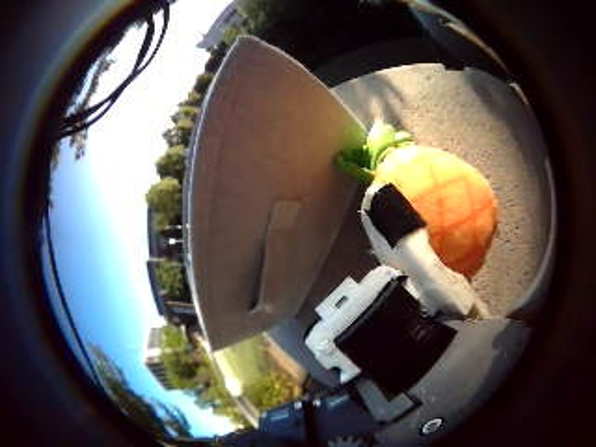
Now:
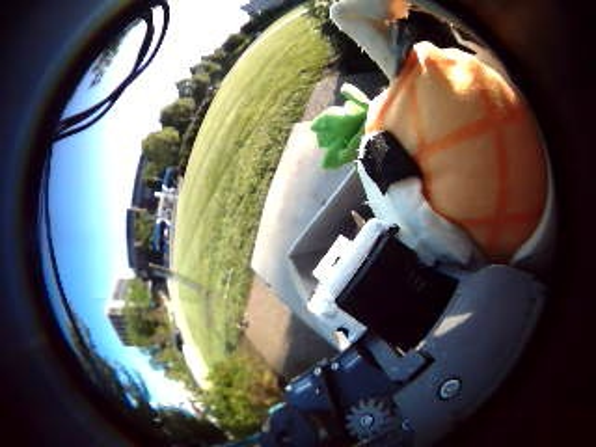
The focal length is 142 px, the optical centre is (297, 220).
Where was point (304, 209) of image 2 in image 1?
hidden
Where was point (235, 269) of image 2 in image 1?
hidden
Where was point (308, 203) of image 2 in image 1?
hidden
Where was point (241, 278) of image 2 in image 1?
hidden
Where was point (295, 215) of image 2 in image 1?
hidden
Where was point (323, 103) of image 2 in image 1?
hidden
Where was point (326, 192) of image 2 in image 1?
hidden
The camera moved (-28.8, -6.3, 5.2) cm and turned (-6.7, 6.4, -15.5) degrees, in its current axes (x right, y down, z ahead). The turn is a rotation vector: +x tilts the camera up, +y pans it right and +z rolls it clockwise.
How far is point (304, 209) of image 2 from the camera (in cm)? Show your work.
Same point in image 1: hidden, so can't triangulate
Estimated depth ≈ 39.3 cm
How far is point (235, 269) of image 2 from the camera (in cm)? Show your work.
Same point in image 1: hidden, so can't triangulate
Estimated depth ≈ 168.9 cm
